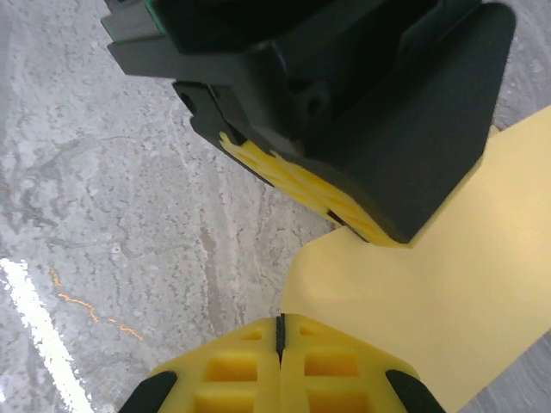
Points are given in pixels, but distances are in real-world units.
The vector from pixel 306,287 to pixel 515,293 has a length of 99 millimeters.
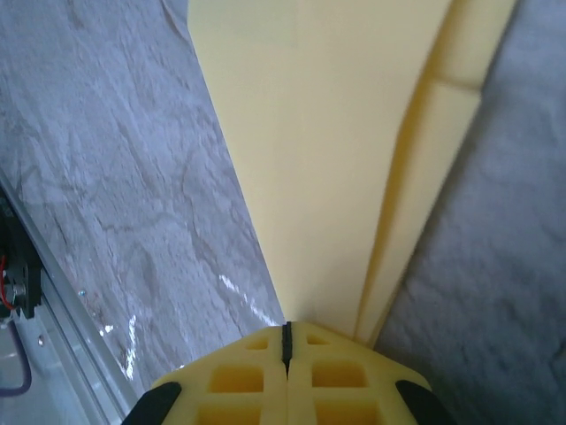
The vector from pixel 419,24 to pixel 12,248 has a length of 374 millimeters.
